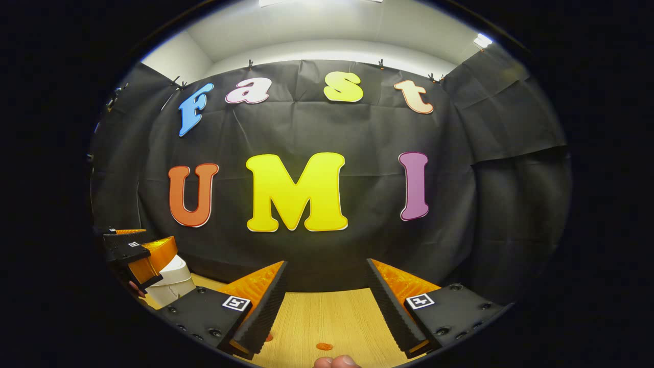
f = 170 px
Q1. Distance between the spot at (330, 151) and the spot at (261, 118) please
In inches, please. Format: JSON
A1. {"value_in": 11.7}

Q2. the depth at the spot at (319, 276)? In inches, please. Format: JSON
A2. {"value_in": 21.2}

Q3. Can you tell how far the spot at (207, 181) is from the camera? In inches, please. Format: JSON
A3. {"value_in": 18.9}

